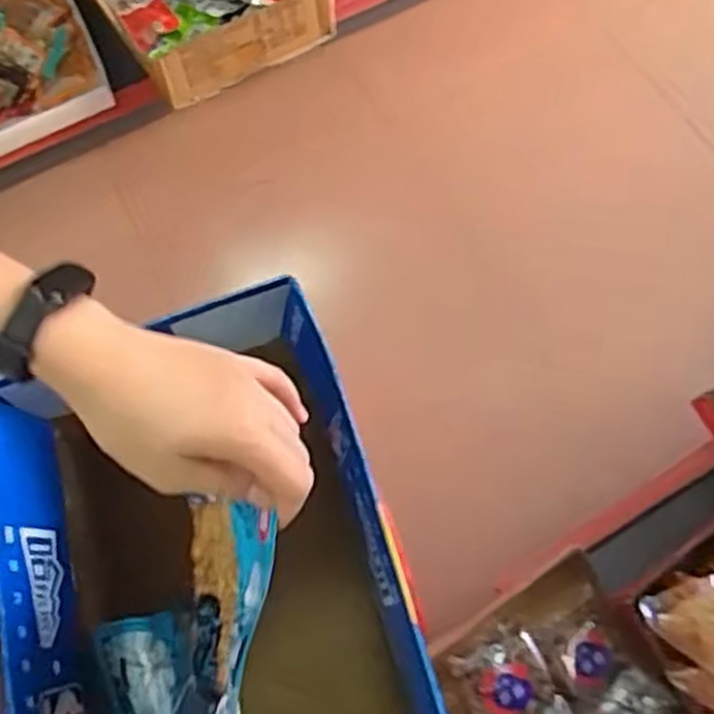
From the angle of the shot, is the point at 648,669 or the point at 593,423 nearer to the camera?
the point at 648,669

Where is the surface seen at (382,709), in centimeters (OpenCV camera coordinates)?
(2.0, 27.2, 74.9)

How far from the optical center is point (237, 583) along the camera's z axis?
0.455 meters

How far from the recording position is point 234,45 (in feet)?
3.776

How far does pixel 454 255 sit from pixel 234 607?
1093 millimetres

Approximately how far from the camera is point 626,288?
140.5 centimetres

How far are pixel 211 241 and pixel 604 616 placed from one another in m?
0.869

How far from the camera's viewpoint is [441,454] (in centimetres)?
142.9

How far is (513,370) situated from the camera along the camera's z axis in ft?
4.724

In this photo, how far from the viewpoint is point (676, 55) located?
1.464m

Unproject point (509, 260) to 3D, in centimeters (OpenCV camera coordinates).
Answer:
(27.9, -19.0, 145.9)

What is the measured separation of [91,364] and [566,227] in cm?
121.0

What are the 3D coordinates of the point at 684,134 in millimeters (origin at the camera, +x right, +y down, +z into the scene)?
(614, -425, 1447)

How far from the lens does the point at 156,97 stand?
1204mm

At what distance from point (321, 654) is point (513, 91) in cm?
110.2

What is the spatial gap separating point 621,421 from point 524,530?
0.240 meters

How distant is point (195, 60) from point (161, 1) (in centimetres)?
15.7

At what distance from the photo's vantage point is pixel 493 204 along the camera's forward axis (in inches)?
57.97

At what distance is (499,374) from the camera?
144.4 cm
